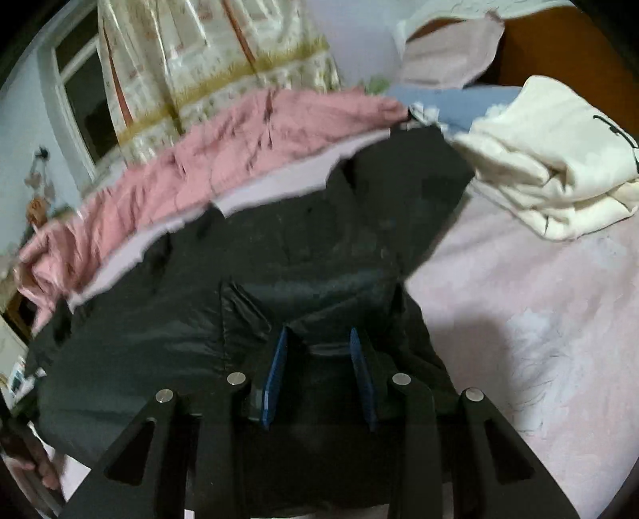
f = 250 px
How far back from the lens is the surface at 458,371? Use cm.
11.0 centimeters
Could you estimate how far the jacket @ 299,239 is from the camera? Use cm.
20.8 centimeters
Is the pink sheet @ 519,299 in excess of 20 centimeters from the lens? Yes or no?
no
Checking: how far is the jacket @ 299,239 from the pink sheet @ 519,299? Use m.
0.179 meters
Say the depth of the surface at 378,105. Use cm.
46.2 centimeters
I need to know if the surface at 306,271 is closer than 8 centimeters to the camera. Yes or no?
no
